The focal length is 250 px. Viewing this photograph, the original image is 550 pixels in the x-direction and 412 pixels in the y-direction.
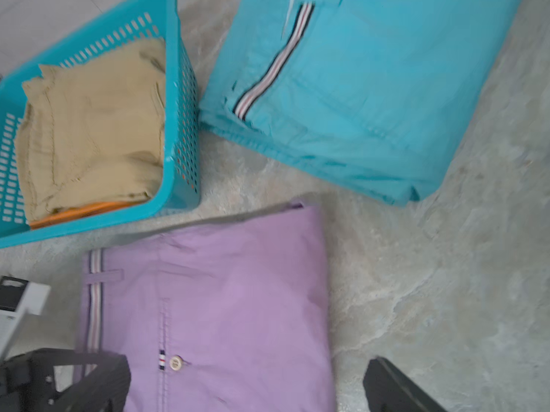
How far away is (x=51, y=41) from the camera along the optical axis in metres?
0.546

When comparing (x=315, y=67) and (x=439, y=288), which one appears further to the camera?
(x=315, y=67)

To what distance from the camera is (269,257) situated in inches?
10.07

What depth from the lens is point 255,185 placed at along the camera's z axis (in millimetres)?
303

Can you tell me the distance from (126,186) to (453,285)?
0.331m

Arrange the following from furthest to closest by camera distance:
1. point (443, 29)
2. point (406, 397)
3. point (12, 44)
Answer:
1. point (12, 44)
2. point (443, 29)
3. point (406, 397)

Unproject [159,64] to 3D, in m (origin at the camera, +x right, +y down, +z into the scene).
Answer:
(-0.141, -0.160, 0.295)

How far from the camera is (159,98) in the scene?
0.277 m

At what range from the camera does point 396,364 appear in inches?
8.99

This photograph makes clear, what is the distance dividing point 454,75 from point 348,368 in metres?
0.261

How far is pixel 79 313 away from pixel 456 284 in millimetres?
474

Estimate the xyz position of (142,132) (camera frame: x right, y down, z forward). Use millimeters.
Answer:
(-157, -80, 281)

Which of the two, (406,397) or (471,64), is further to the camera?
(471,64)

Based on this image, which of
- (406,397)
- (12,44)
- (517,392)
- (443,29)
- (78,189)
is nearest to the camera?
(406,397)

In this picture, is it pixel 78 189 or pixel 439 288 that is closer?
pixel 439 288

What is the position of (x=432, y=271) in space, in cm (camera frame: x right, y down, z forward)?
(14.0, 5.5, 23.8)

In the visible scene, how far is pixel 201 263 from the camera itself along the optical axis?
28.0 cm

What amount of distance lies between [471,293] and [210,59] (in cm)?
40.7

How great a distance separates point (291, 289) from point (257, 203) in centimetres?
10.2

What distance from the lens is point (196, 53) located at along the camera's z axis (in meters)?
0.385

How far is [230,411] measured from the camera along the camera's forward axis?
0.765ft

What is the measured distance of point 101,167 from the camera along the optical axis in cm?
27.6

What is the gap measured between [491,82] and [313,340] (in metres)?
0.278
